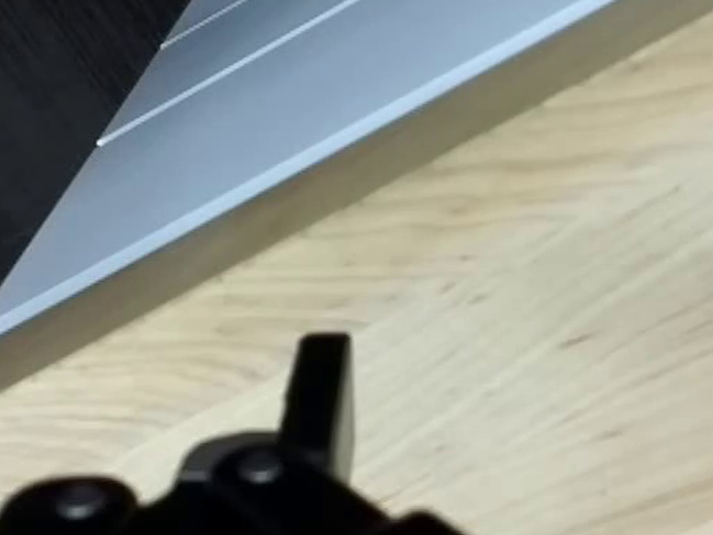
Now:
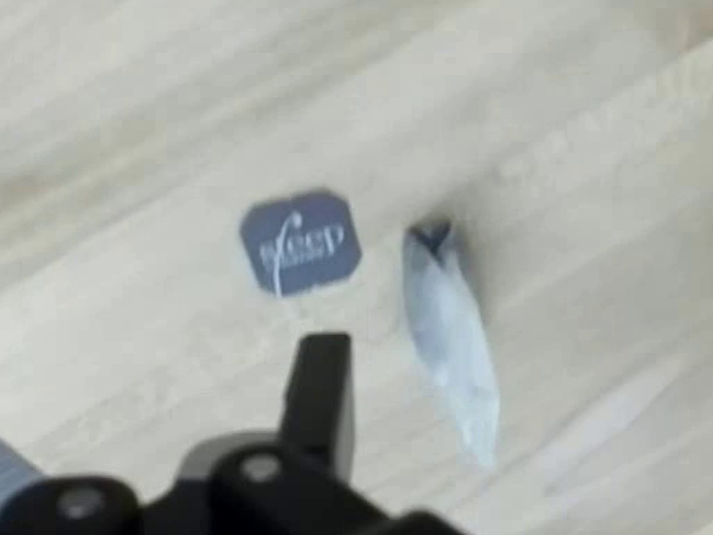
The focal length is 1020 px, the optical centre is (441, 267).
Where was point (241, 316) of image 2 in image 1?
out of view
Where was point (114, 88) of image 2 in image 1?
out of view
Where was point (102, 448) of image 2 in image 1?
out of view
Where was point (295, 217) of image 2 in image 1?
out of view
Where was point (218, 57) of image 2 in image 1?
out of view
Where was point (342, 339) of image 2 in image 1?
on the gripper
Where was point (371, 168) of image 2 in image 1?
out of view
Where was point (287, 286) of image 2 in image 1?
out of view
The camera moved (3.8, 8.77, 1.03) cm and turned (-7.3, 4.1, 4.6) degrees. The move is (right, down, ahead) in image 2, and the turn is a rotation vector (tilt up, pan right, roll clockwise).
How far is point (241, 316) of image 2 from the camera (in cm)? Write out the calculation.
In image 1: out of view, so can't triangulate
Estimated depth ≈ 27.0 cm
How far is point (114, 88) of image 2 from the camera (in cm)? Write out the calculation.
In image 1: out of view, so can't triangulate
Estimated depth ≈ 23.0 cm
